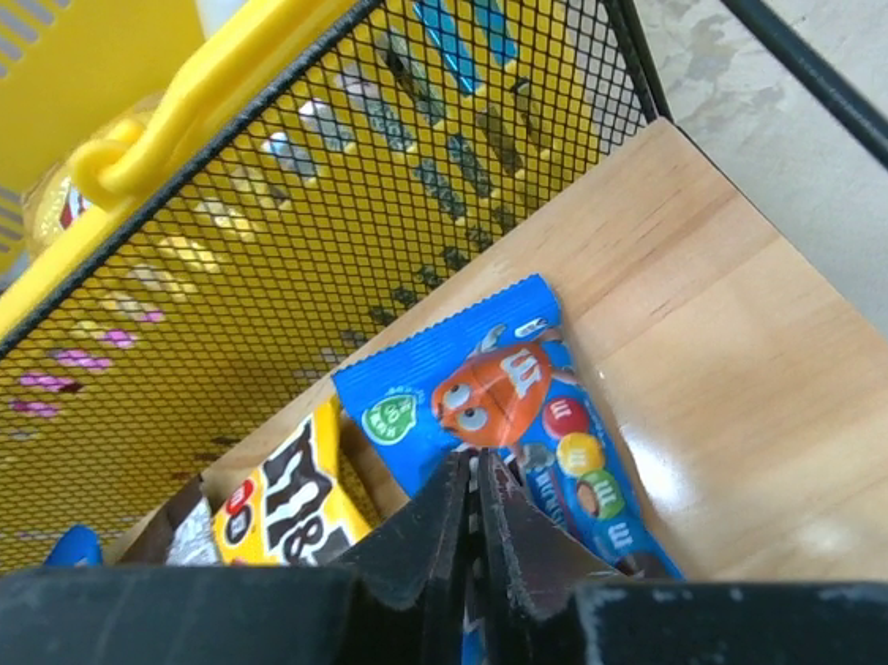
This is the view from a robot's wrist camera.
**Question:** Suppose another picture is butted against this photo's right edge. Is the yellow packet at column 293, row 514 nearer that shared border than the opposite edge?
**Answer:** no

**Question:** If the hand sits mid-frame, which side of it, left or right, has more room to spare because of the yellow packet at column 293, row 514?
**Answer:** right

